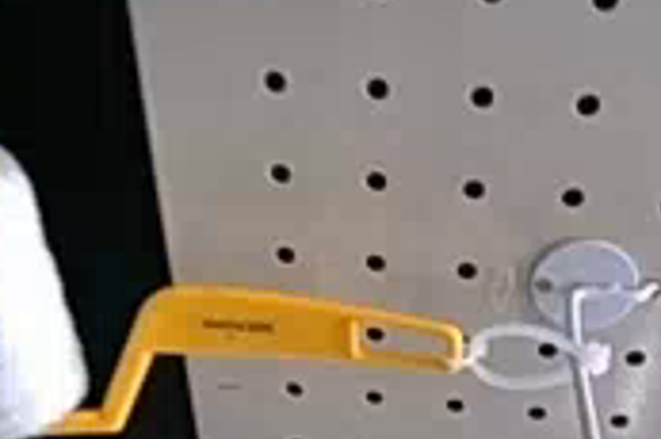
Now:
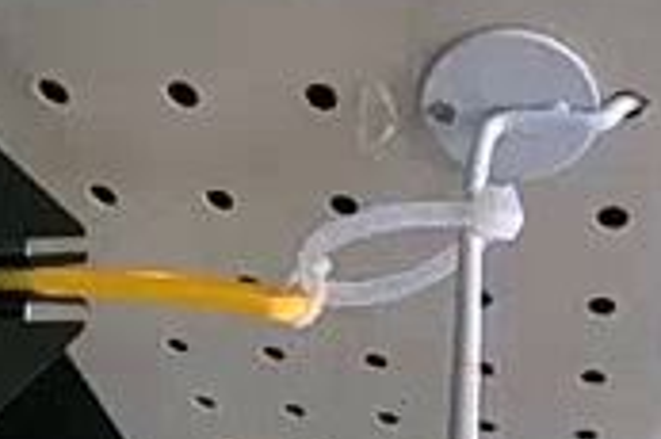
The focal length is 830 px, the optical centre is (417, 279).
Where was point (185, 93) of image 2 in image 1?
[377, 262]
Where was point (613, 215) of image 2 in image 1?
[635, 356]
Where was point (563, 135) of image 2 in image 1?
[616, 303]
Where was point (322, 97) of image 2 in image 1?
[467, 271]
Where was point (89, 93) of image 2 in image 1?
[311, 258]
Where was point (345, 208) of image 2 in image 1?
hidden
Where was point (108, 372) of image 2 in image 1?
out of view
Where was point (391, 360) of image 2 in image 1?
out of view
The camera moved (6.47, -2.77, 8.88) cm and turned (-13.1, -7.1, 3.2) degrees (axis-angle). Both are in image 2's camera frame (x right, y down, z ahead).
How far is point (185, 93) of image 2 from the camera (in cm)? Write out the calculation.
Same point in image 1: (377, 262)
Lens distortion: small
Without the rotation = (377, 262) rotated by (13.1, 7.1, -3.2) degrees = (474, 67)
Disparity in x = 474 − 185 = 289 px
Pixels from centre = 474 − 417 = 57 px
Depth = (focal length × move right − pixels from centre × move ahead) / disparity = (830 × 6.47 − 57 × 8.88) / 289 = (5370.1 − 506.16) / 289 = 4863.94 / 289 = 16.8 cm
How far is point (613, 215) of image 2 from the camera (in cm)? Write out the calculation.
Same point in image 1: (635, 356)
Lens distortion: small
Without the rotation = (635, 356) rotated by (13.1, 7.1, -3.2) degrees = (750, 148)
Disparity in x = 750 − 613 = 137 px
Pixels from centre = 750 − 417 = 333 px
Depth = (focal length × move right − pixels from centre × move ahead) / disparity = (830 × 6.47 − 333 × 8.88) / 137 = (5370.1 − 2957.04) / 137 = 2413.06 / 137 = 17.6 cm
